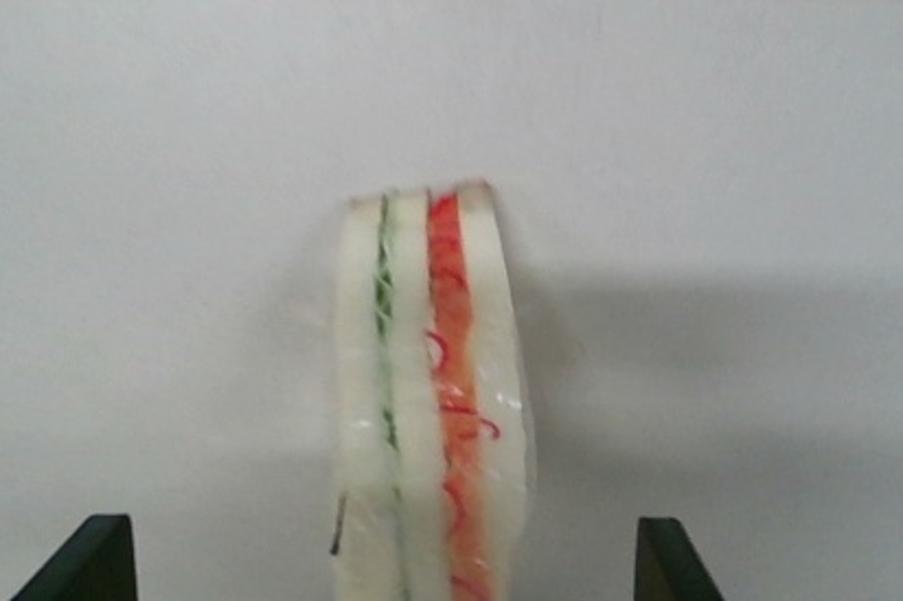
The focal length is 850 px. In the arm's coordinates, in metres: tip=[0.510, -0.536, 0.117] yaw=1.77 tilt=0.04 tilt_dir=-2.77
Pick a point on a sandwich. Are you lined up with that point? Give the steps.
Sandwich: at (432, 452)
Where the gripper would land: (408, 429)
Gap right in the image ≈ 0.007 m
Gap up in the image ≈ -0.006 m
Image right, in the arm's axes = (cos(yaw), sin(yaw)) = (cos(1.77), sin(1.77)) = (-0.198, 0.980)
Image up, in the arm's axes = (-sin(yaw), cos(yaw)) = (-0.980, -0.198)
Move = gap right · image right + gap up · image up = 0.007 · (-0.198, 0.980) + (-0.006) · (-0.980, -0.198) = (0.004, 0.008) m
Goal = tip + move = (0.510, -0.536) + (0.004, 0.008) = (0.514, -0.528) m
Length of the move = √(0.004² + 0.008²) = 0.009 m
Lined up (within 0.02 m)? 0.009 < 0.02, so yes
